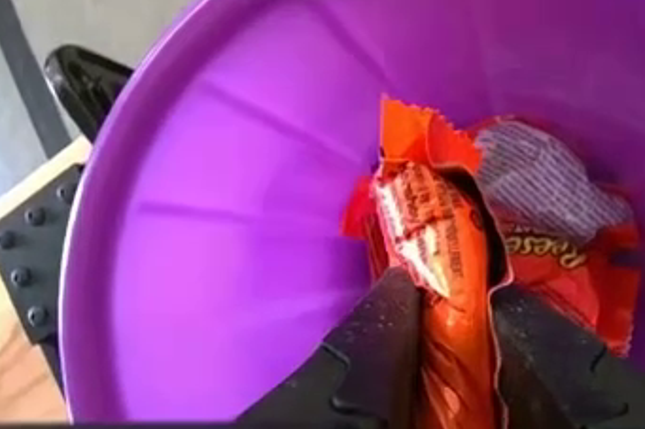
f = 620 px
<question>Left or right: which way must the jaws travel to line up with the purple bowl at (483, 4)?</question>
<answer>right</answer>
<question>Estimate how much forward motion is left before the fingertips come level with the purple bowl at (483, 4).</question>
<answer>~56 millimeters</answer>
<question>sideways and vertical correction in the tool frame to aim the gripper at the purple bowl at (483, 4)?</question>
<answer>12 millimeters right and 47 millimeters up</answer>
